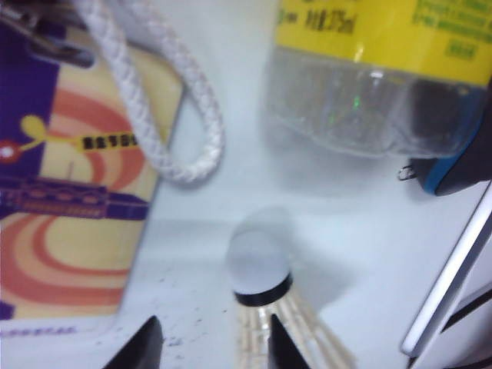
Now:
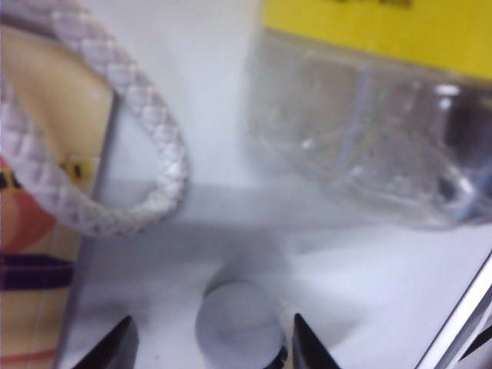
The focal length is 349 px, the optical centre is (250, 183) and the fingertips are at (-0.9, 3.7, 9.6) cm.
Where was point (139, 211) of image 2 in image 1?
[194, 166]
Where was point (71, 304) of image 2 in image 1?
[143, 235]
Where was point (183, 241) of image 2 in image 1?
[218, 196]
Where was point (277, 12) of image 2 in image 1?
[285, 35]
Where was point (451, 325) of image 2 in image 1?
[434, 295]
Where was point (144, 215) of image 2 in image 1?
[197, 168]
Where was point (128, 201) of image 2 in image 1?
[186, 160]
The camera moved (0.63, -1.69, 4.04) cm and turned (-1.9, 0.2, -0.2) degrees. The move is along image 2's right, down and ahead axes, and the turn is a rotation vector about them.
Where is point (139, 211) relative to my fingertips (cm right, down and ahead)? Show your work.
Same point in image 1: (194, 166)
Lens distortion: small
With the camera's turn undone = (194, 166) rotated by (1.9, -0.2, 0.2) degrees = (193, 154)
Shift in y = 154 - 211 = -57 px
Pixels from centre = 154 - 183 = -29 px
Depth = (focal length · move down - pixels from centre · move ahead) / shift = (349 · (-1.69) - (-29) · 4.04) / (-57) = (-589.81 - (-117.16)) / (-57) = -472.65 / (-57) = 8.3 cm
Right of the camera = (x - centre x) · depth / focal length = (139 - 250) · 8.3 / 349 = -2.6 cm
Down from the camera = (y - centre y) · depth / focal length = (211 - 183) · 8.3 / 349 = 0.7 cm
From the fingertips = (right, down, depth) - fingertips = (-2.6, 0.7, 8.3) - (-0.9, 3.7, 9.6) = (-1.7, -3.0, -1.3) cm
Is that point where the fingertips would close? no
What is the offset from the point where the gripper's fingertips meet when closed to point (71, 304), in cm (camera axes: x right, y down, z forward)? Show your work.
Same point in image 1: (143, 235)
Lens distortion: small
With the camera's turn undone = (143, 235) rotated by (1.9, -0.2, 0.2) degrees = (142, 223)
Shift in y = 223 - 304 = -81 px
Pixels from centre = 223 - 183 = 40 px
Depth = (focal length · move down - pixels from centre · move ahead) / shift = (349 · (-1.69) - 40 · 4.04) / (-81) = (-589.81 - 161.6) / (-81) = -751.41 / (-81) = 9.3 cm
Right of the camera = (x - centre x) · depth / focal length = (71 - 250) · 9.3 / 349 = -4.8 cm
Down from the camera = (y - centre y) · depth / focal length = (304 - 183) · 9.3 / 349 = 3.2 cm
From the fingertips = (right, down, depth) - fingertips = (-4.8, 3.2, 9.3) - (-0.9, 3.7, 9.6) = (-3.9, -0.5, -0.3) cm
Is that point where the fingertips would close? maybe
